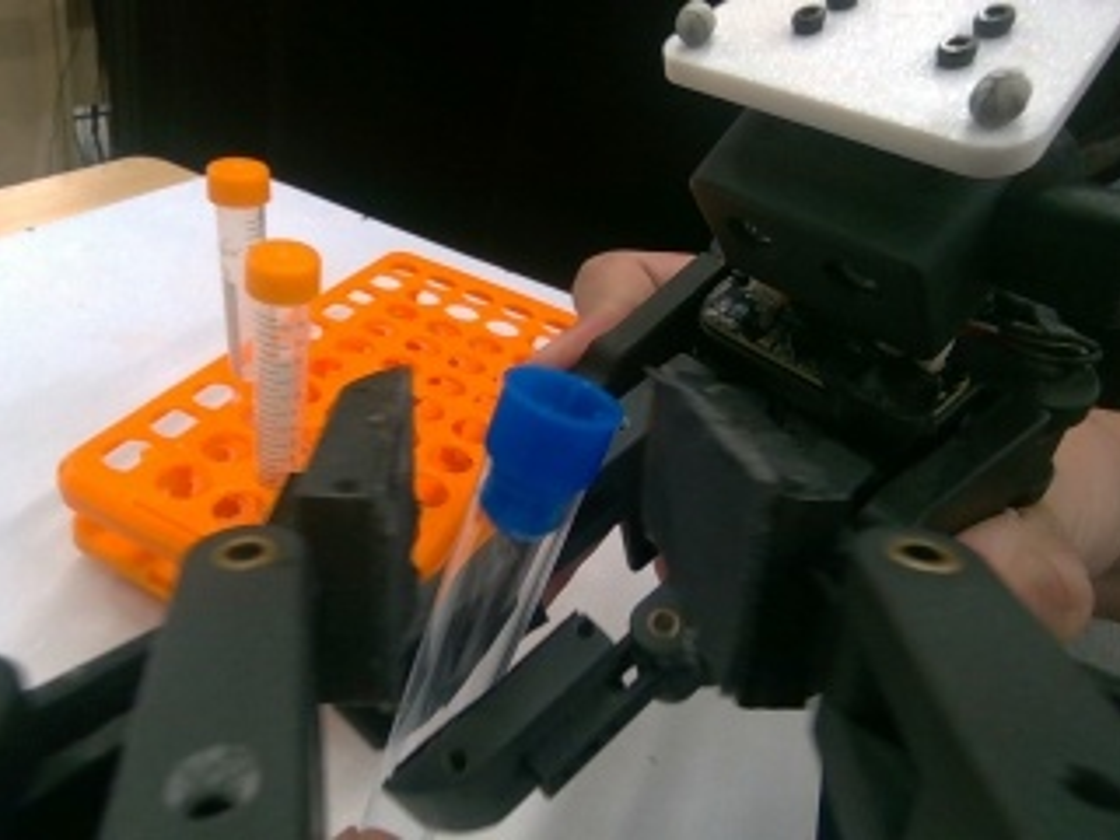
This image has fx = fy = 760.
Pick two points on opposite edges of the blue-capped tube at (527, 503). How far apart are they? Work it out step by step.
True size ≈ 5.1 cm
Edge pixels: (460, 707), (570, 375)
Apparent size = √((570 − 460)² + (707 − 375)²) = 350 px
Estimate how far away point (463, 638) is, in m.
0.108
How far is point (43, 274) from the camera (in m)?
0.426
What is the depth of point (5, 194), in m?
0.547
